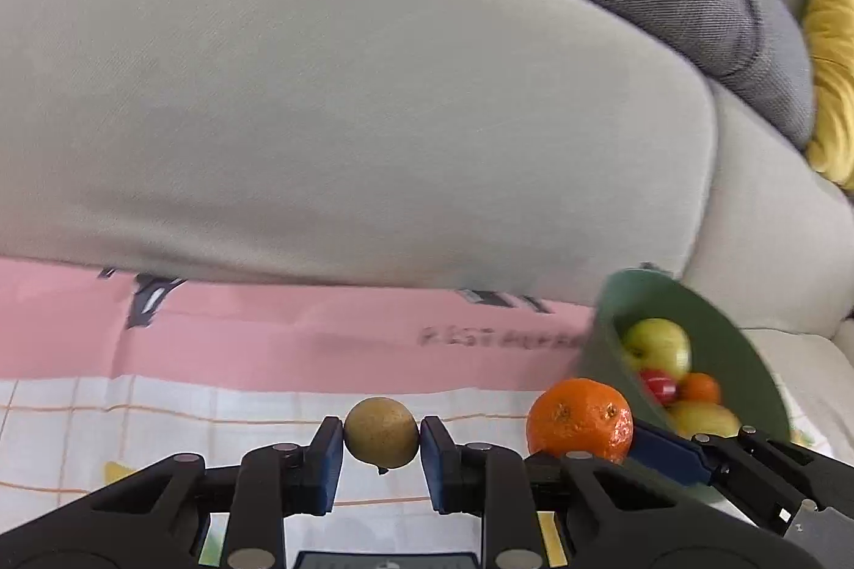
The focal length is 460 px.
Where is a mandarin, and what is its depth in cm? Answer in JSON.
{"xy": [580, 420], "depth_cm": 15.3}
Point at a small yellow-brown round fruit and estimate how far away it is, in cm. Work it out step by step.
Position in the image: (381, 431)
Edge pixels: (366, 463), (399, 401)
Size in pixels = √((399 − 366)² + (463 − 401)²) = 70 px
Physical size ≈ 2.3 cm
Distance = focal length × physical size / size in pixels = 460 × 2.3 / 70 = 15.1 cm
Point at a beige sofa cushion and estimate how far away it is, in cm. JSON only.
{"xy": [323, 126], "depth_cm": 30.7}
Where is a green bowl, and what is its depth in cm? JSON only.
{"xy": [751, 352], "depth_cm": 30.0}
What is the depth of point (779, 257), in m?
0.501
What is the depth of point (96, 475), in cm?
18.5
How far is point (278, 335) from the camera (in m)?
0.286
